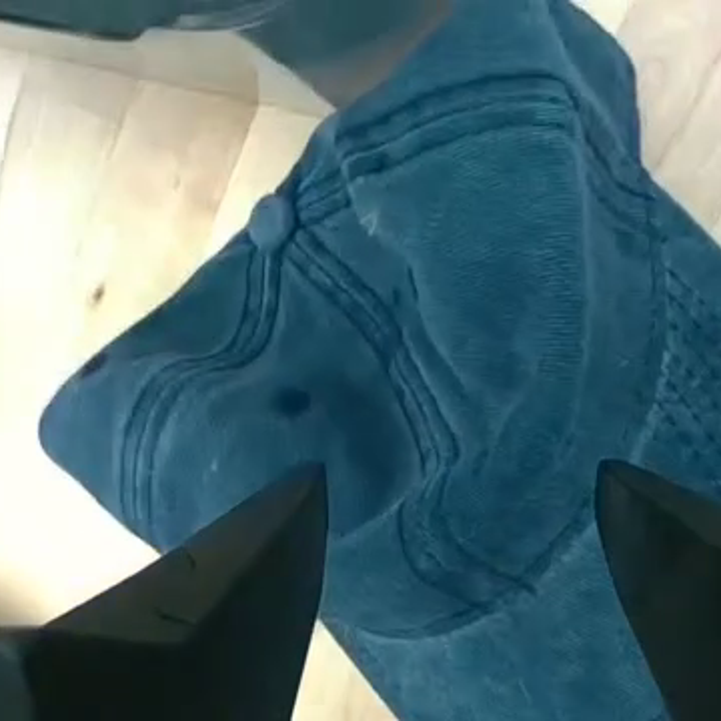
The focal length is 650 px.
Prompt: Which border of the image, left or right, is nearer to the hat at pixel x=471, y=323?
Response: right

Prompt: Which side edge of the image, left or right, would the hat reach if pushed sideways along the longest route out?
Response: left

